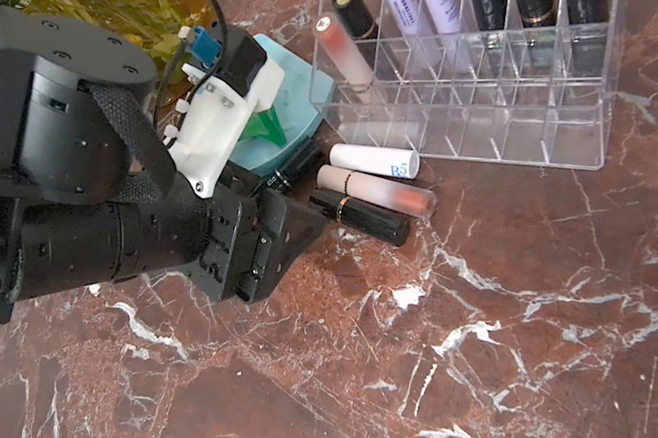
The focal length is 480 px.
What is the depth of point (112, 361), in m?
0.442
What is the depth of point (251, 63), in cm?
28.5
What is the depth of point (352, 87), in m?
0.376
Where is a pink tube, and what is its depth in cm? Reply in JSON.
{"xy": [407, 198], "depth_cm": 33.3}
